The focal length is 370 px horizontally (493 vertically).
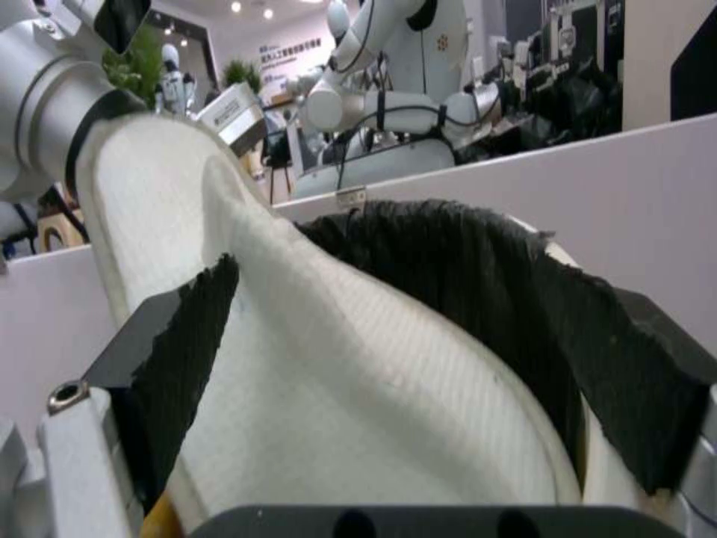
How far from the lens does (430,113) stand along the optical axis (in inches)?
35.70

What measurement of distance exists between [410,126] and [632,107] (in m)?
0.99

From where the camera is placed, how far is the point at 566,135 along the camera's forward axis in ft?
5.30

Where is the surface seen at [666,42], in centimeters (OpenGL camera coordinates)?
(94.8, 52.5, -112.1)

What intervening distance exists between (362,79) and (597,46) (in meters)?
1.53

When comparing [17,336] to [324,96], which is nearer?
[17,336]

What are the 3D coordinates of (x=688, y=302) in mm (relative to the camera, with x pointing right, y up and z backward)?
(425, -32, -468)

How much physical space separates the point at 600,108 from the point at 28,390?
201.2 cm

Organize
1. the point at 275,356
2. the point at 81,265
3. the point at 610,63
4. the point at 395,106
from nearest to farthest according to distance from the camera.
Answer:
the point at 275,356
the point at 81,265
the point at 395,106
the point at 610,63

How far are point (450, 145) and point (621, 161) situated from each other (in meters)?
0.56

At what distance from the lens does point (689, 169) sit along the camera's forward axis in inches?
17.10

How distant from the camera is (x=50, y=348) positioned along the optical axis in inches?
25.94

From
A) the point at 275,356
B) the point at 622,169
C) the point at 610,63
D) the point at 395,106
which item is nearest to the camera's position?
the point at 275,356

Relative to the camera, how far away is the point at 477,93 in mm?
899

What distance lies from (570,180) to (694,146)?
5.22 inches

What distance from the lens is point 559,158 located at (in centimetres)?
45.8

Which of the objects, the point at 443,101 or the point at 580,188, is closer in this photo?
the point at 580,188

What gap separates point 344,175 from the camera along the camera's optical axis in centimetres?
107.5

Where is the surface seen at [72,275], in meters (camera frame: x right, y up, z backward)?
(-0.486, -0.007, -0.612)

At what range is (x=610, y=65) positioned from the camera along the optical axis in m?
1.80

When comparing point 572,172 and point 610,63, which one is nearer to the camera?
point 572,172

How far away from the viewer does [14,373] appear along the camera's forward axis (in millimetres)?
694

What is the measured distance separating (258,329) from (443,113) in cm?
85.1
